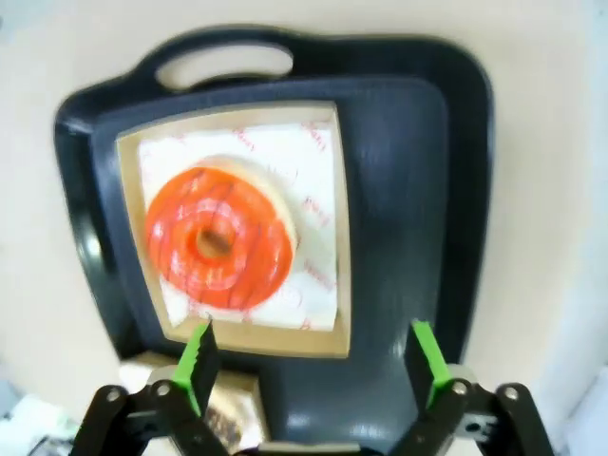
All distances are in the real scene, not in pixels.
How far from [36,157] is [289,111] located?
0.257 m

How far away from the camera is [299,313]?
0.743 ft

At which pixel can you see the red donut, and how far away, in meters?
(218, 238), 0.193 meters

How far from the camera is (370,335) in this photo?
236 mm

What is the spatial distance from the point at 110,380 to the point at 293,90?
0.396 meters

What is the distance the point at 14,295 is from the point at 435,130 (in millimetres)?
533

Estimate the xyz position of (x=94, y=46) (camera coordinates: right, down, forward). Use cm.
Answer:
(-16.1, -14.6, 20.0)

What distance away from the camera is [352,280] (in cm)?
22.2

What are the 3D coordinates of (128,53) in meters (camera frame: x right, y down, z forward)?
(-0.125, -0.130, 0.198)

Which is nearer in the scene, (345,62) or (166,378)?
(166,378)

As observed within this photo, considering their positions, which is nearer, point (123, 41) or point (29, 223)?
point (123, 41)

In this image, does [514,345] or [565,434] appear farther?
[565,434]

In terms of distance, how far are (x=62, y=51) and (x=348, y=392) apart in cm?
37.4

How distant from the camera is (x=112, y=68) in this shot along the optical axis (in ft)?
0.671

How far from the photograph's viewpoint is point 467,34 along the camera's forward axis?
6.00 inches

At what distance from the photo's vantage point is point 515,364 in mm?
223

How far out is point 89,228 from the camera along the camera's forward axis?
239 mm

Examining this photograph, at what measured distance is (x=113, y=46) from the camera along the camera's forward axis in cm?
19.7
